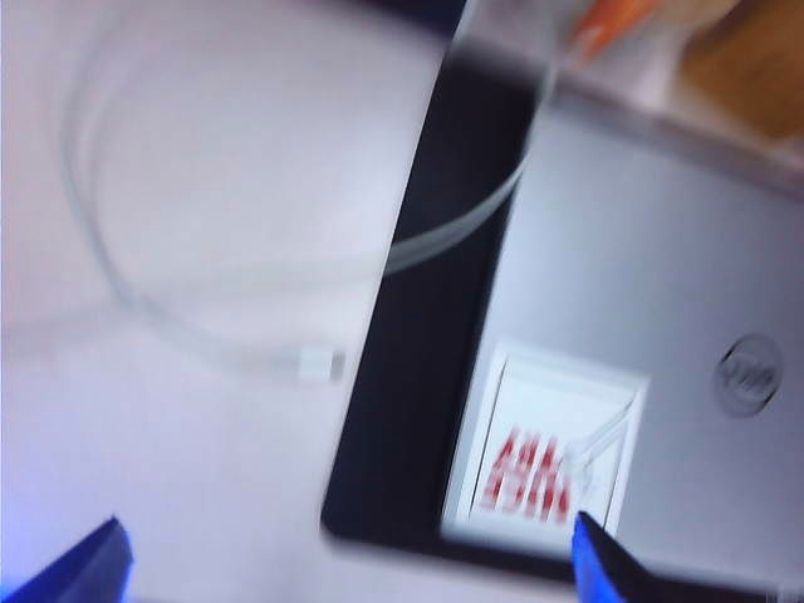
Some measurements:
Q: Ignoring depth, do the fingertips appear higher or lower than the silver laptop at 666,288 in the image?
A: lower
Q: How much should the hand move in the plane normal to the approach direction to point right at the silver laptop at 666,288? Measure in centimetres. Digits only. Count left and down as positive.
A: -15.2, 8.4
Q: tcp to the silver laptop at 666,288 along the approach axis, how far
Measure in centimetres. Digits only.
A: 22.4
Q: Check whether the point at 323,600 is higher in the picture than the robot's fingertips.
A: no
